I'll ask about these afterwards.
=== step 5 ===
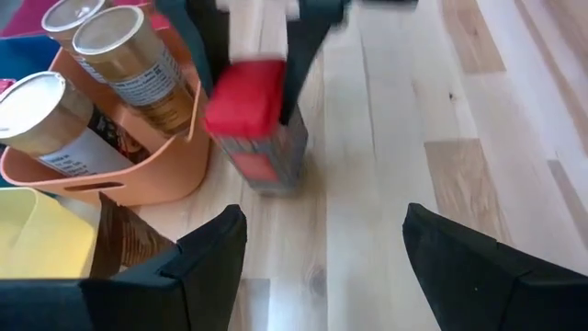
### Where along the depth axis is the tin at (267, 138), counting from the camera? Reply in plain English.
I'd estimate 17.9 centimetres.

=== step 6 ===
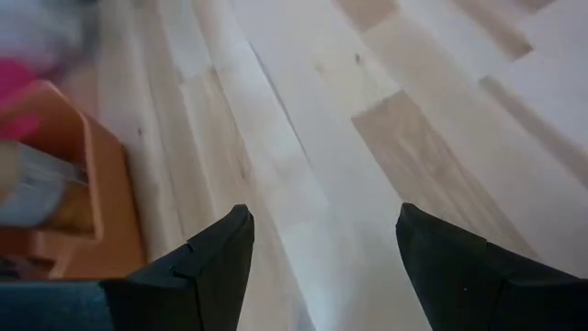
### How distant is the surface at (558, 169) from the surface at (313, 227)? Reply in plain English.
Roughly 15.5 centimetres.

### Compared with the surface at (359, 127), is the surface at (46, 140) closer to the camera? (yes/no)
no

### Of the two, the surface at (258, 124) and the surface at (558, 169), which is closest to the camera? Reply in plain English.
The surface at (558, 169) is the nearer one.

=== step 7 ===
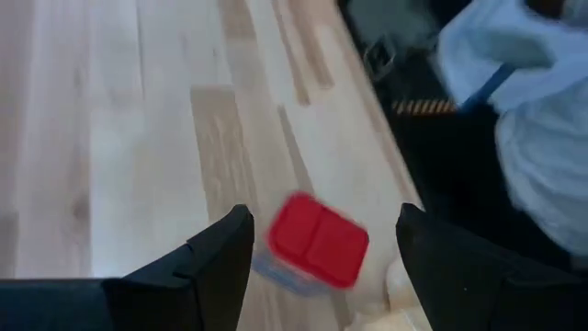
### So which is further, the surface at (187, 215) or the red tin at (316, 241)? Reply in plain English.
The surface at (187, 215) is further away.

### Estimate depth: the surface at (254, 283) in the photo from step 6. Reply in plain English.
Estimated at 21.2 centimetres.

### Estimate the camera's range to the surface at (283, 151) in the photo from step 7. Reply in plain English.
31.6 centimetres, roughly.

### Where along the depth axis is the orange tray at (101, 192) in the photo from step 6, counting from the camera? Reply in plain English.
23.4 centimetres.

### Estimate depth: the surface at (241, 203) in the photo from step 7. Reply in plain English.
It's 27.6 centimetres away.

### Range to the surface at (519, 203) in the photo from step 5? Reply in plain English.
Somewhere near 22.6 centimetres.

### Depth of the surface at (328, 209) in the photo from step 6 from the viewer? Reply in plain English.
Its depth is about 21.4 centimetres.

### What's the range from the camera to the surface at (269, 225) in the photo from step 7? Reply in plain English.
The surface at (269, 225) in the photo from step 7 sits about 27.6 centimetres away.

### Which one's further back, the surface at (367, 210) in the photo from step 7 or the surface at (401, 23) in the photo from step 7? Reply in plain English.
The surface at (401, 23) in the photo from step 7 is more distant.

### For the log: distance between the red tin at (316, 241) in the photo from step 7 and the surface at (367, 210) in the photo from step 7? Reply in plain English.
Close to 14.0 centimetres.

